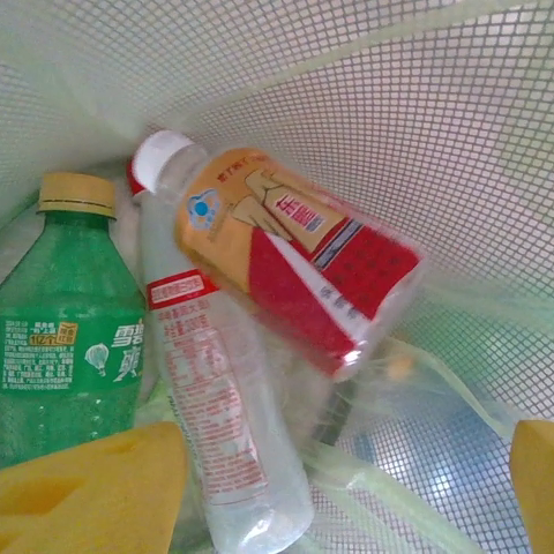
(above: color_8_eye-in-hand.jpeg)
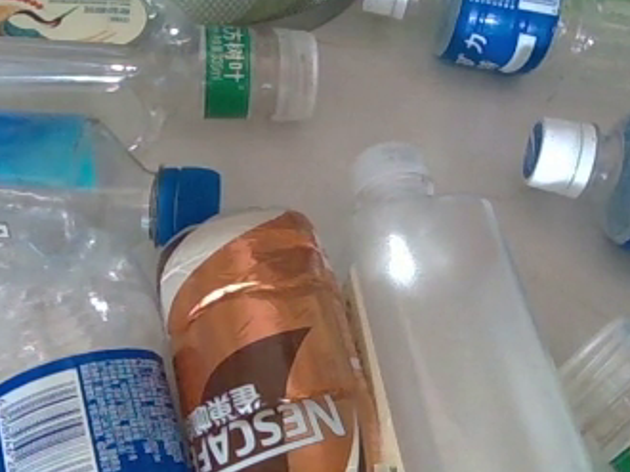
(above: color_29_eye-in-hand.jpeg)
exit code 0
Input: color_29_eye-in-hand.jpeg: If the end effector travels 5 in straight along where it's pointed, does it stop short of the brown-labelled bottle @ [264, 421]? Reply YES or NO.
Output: NO
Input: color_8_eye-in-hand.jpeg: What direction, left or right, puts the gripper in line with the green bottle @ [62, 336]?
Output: left
